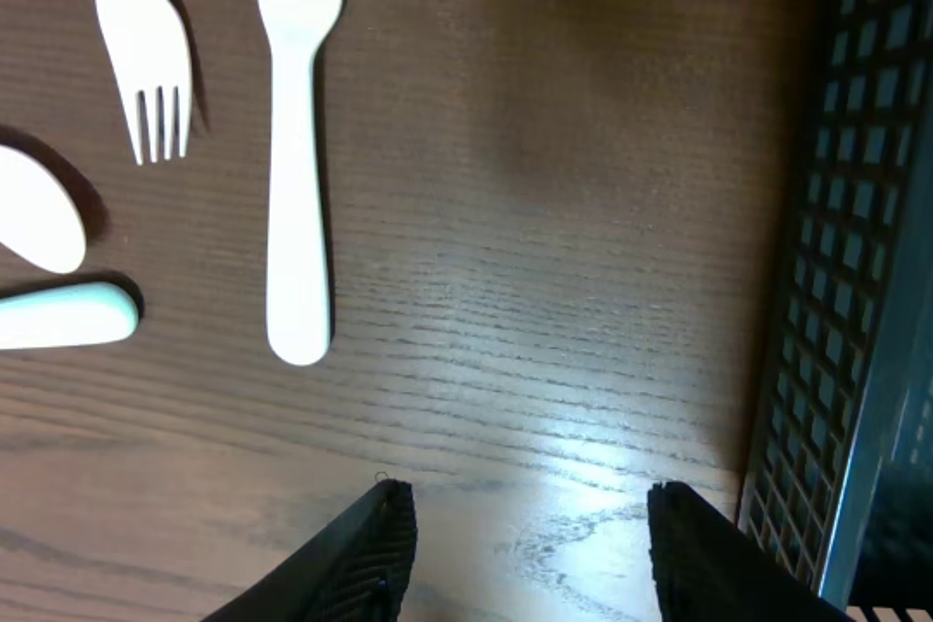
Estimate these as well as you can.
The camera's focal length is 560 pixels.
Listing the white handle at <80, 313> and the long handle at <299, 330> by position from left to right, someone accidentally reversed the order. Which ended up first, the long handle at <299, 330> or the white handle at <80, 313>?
the long handle
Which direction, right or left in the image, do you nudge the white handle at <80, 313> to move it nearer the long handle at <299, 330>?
right
